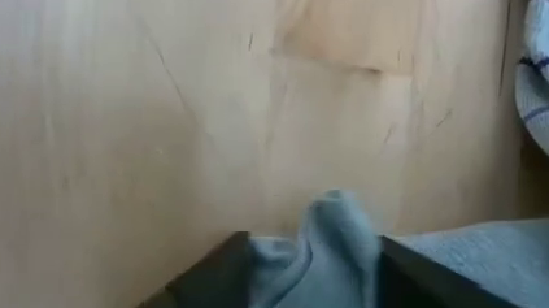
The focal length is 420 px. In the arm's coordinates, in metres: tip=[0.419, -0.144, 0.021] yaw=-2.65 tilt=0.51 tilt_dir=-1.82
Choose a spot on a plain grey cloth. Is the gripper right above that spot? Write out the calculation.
Plain grey cloth: pixel (334, 221)
Spot straight below the gripper: (311, 251)
Error right in the picture: about 0.006 m
Error up in the picture: about 0.007 m
Picture right, in the arm's axes = (cos(yaw), sin(yaw)) = (cos(-2.65), sin(-2.65)) = (-0.882, -0.472)
Picture up, in the arm's axes = (-sin(yaw), cos(yaw)) = (0.472, -0.882)
Move = error right * picture right + error up * picture up = 0.006 * (-0.882, -0.472) + 0.007 * (0.472, -0.882) = (-0.002, -0.009) m
Target = tip + move = (0.419, -0.144) + (-0.002, -0.009) = (0.417, -0.153) m
Distance to move = sqrt((-0.002)^2 + (-0.009)^2) = 0.009 m
Lined up (within 0.02 m)? 0.009 < 0.02, so yes
